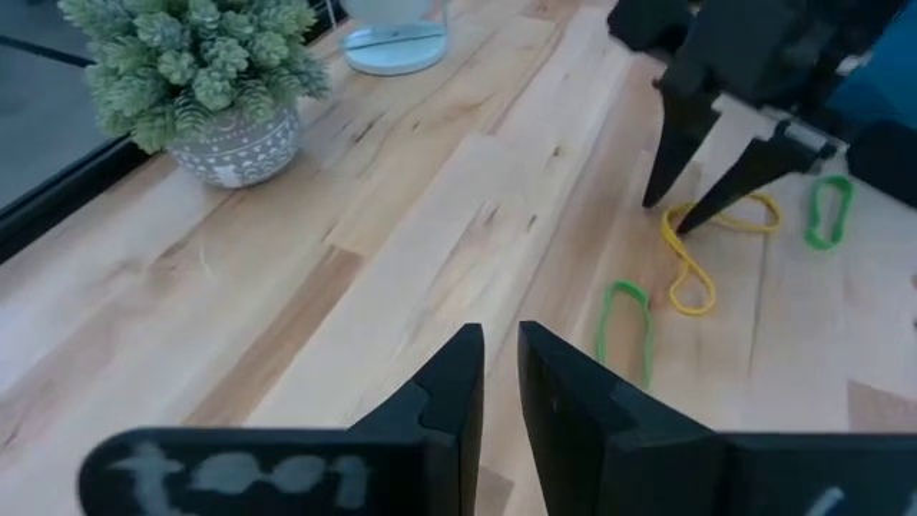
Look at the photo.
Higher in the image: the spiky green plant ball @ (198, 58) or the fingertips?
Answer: The spiky green plant ball @ (198, 58).
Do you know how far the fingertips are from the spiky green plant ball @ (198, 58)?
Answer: Approximately 10.5 inches.
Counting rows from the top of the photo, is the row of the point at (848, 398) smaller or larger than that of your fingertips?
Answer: Larger.
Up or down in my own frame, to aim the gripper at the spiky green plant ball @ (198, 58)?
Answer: Up.
